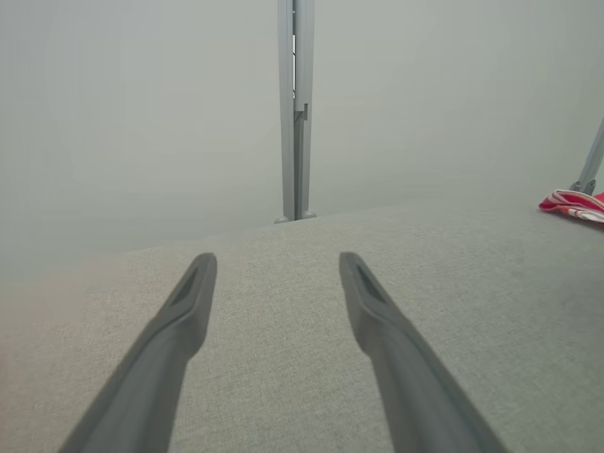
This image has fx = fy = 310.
Tell me: pixel 401,165 or pixel 145,43, which is nearer the camera?
a. pixel 145,43
b. pixel 401,165
a. pixel 145,43
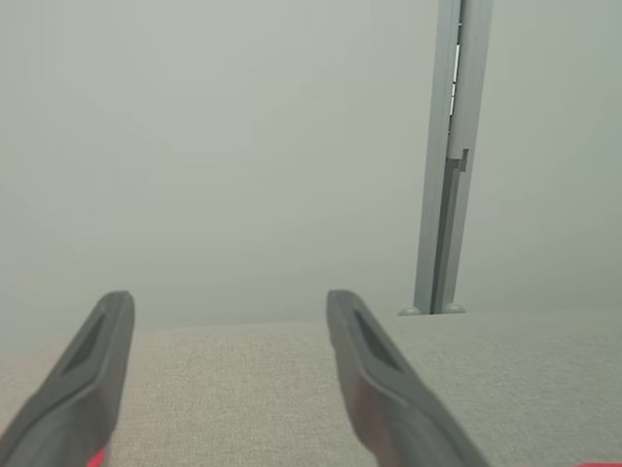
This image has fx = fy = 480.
Tell me: pixel 126,74 or pixel 374,294, which is nearer the camera?
a. pixel 126,74
b. pixel 374,294
a. pixel 126,74
